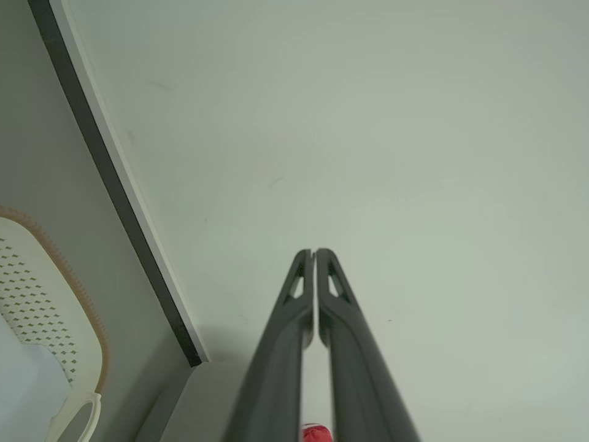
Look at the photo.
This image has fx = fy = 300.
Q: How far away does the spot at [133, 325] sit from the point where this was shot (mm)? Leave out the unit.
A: 705
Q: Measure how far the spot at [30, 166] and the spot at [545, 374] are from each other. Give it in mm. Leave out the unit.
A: 1301
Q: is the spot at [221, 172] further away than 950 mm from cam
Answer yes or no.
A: No.
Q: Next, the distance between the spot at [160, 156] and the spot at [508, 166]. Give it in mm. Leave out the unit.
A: 692
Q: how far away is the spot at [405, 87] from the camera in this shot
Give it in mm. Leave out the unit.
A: 522
